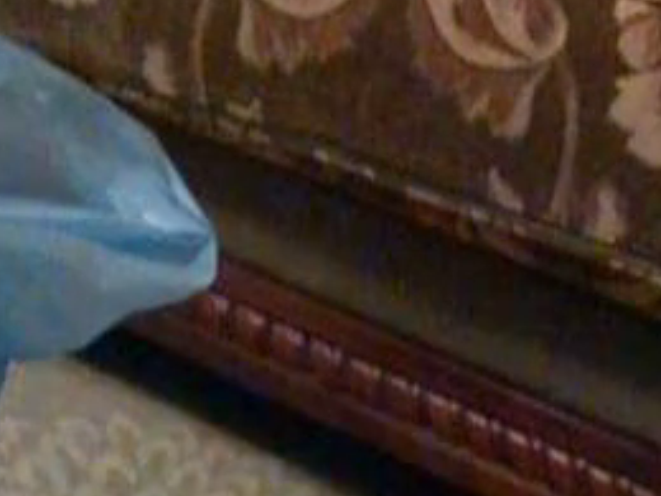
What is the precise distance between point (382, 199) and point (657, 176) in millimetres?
226

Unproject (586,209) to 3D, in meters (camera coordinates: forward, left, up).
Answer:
(0.615, -0.196, 0.023)

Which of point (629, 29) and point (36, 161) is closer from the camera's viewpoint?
point (36, 161)

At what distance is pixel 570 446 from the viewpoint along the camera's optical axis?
72.0 centimetres

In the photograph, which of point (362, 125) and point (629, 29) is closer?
point (629, 29)

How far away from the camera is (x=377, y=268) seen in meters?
0.79

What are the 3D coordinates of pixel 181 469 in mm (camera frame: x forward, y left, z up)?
(864, 141, -164)

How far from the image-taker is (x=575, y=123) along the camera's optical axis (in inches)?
24.47

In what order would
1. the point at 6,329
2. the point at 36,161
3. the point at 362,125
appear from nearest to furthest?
the point at 6,329 < the point at 36,161 < the point at 362,125

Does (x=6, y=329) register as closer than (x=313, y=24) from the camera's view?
Yes

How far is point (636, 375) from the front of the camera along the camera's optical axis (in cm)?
69.7

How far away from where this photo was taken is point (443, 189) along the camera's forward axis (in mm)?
663

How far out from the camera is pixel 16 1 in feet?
2.66

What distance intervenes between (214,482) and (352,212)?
24.7 centimetres

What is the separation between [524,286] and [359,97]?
194mm

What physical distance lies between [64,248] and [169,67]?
1.699 ft

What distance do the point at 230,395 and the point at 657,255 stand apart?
22.16 inches

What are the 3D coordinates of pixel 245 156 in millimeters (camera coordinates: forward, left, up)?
(818, 75, 64)

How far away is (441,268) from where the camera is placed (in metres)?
0.76

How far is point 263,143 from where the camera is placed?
0.73 m

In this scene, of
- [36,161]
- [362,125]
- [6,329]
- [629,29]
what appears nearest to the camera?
[6,329]

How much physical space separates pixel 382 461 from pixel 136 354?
31.1 cm

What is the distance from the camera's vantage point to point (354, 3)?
2.277 feet
